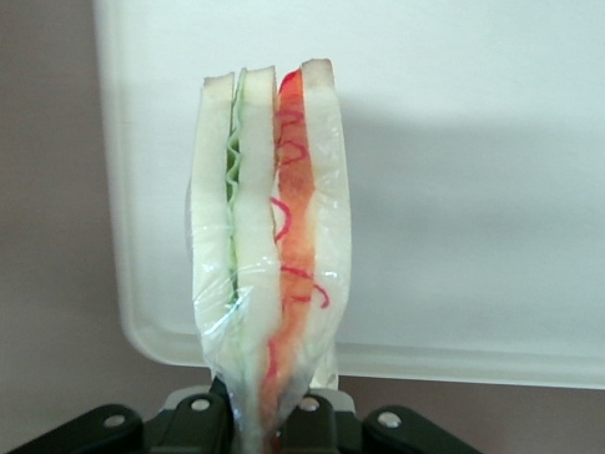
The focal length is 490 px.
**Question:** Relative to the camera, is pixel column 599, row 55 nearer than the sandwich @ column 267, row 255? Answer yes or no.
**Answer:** No

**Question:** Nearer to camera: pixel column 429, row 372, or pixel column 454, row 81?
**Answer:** Pixel column 454, row 81

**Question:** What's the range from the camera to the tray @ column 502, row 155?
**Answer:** 0.282 m

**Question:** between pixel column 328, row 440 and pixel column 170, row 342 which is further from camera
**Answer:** Pixel column 170, row 342

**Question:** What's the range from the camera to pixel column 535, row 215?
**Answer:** 0.295 m

